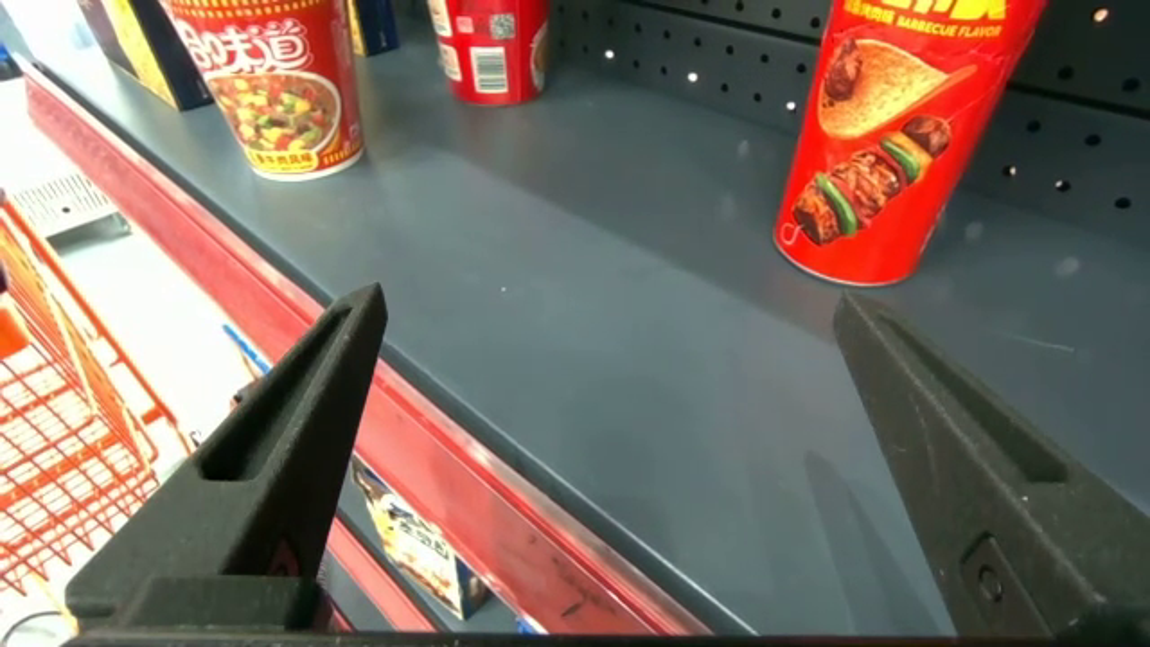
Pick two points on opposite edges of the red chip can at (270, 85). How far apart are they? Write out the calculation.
Real size ≈ 6.7 cm
Edges: (212, 93), (353, 75)
Size in the image = sqrt((353 - 212)^2 + (93 - 75)^2) = 142 px
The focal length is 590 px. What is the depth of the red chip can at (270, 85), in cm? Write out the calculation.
Depth = focal length * real size / size in the image = 590 * 6.7 / 142 = 27.8 cm
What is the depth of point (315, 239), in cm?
26.9
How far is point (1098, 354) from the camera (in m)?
0.220
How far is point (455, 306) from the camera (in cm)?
23.4
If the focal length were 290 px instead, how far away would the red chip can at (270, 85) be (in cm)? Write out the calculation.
Depth = focal length * real size / size in the image = 290 * 6.7 / 142 = 13.7 cm
